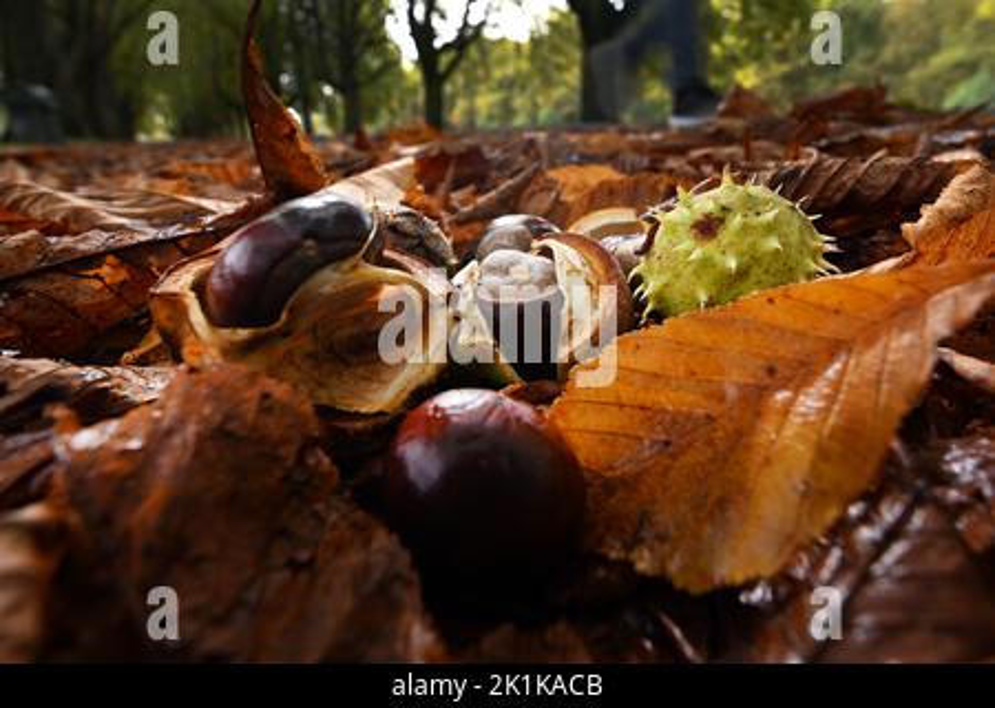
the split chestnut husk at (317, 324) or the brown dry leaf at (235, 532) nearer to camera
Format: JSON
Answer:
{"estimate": "brown dry leaf"}
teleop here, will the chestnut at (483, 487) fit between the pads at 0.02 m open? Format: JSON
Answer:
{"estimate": false}
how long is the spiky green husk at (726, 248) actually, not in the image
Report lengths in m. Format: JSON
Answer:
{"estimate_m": 0.046}
